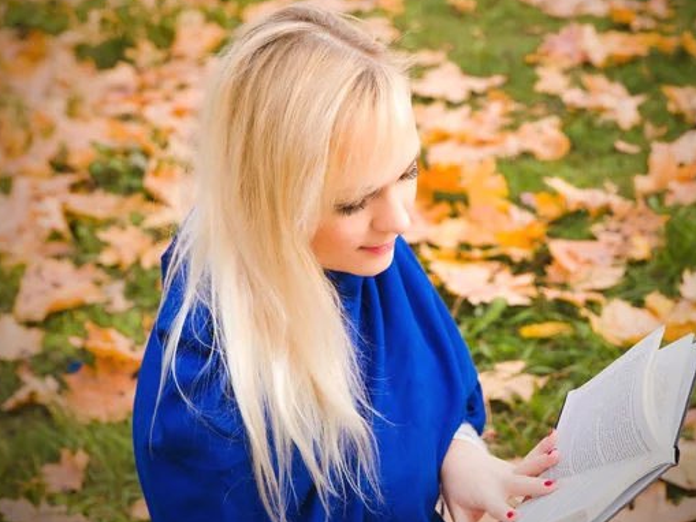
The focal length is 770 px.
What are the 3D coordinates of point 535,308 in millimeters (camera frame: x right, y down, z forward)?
(555, 140, 2279)

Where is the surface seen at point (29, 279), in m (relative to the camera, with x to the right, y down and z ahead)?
(-1.08, 0.06, 2.66)

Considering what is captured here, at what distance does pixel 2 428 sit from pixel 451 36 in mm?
2461

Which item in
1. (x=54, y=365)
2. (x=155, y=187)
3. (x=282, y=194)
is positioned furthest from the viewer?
(x=155, y=187)

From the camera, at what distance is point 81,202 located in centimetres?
294

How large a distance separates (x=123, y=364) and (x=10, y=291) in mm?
623

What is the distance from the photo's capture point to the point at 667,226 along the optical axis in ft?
7.80

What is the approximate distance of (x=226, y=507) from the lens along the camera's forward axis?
48.8 inches

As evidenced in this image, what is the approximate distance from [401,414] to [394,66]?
0.59 metres

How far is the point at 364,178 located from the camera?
3.60 ft

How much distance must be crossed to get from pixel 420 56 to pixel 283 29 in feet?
7.76

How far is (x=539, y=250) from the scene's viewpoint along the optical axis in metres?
2.42

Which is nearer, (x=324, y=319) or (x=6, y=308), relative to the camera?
(x=324, y=319)

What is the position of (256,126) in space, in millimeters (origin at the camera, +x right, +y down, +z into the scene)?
(-129, -190, 1094)

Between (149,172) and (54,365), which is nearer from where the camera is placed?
(54,365)

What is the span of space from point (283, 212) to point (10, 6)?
12.7ft

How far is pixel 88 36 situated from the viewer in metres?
3.95

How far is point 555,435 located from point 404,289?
377 millimetres

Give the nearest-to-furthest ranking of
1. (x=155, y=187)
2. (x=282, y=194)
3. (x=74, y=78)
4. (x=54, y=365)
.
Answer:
(x=282, y=194)
(x=54, y=365)
(x=155, y=187)
(x=74, y=78)

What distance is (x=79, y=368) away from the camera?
7.61 feet

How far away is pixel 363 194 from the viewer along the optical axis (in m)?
1.11

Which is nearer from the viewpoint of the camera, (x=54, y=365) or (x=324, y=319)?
(x=324, y=319)

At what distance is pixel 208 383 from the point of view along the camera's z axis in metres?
1.22
